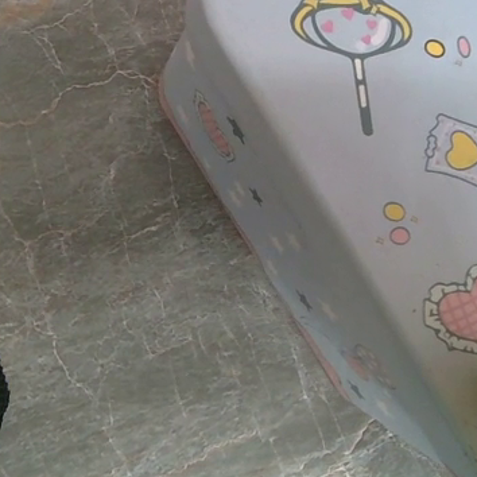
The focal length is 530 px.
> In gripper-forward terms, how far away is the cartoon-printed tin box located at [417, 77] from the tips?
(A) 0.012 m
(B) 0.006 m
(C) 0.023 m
C
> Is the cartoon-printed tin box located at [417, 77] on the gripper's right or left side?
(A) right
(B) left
A
